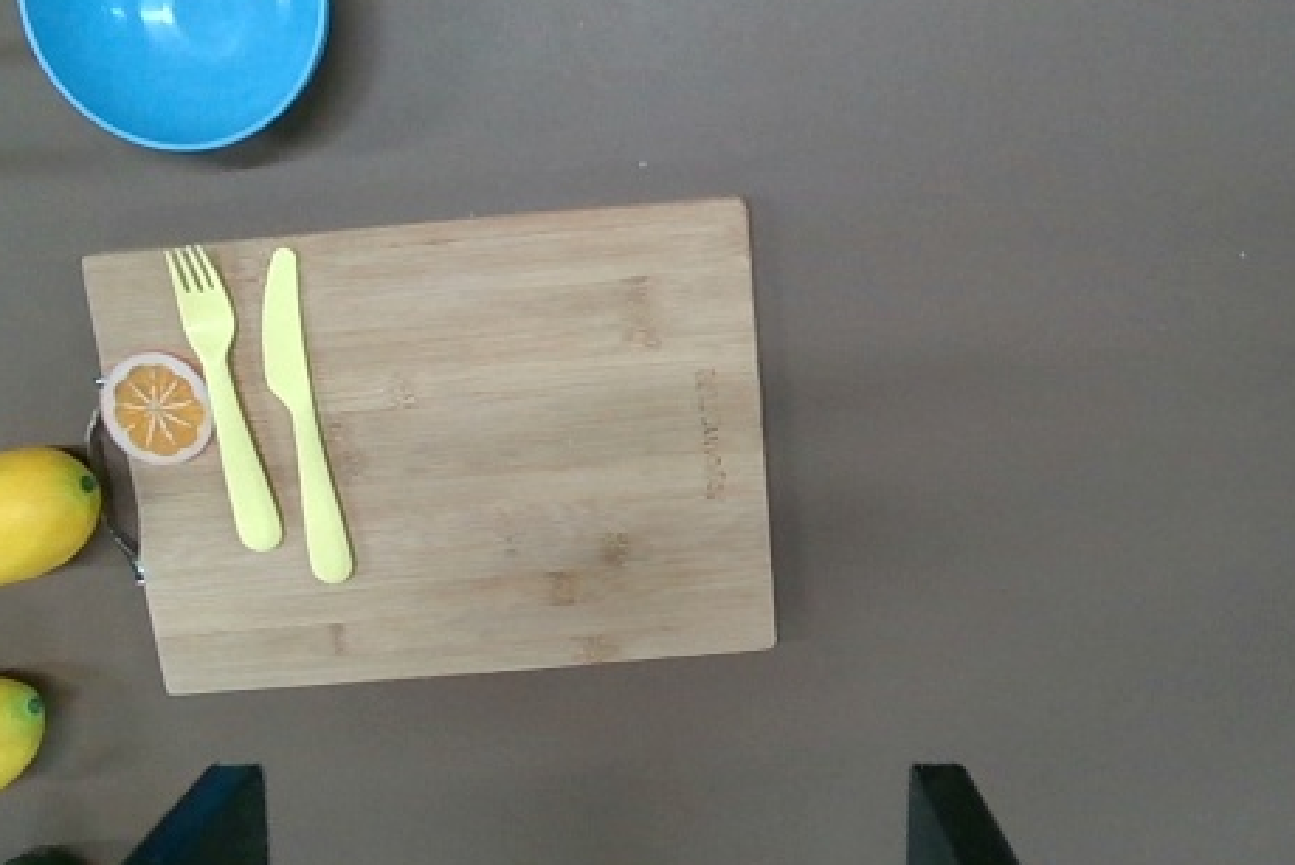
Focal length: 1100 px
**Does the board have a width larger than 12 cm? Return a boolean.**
True

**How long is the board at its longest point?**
About 34 cm

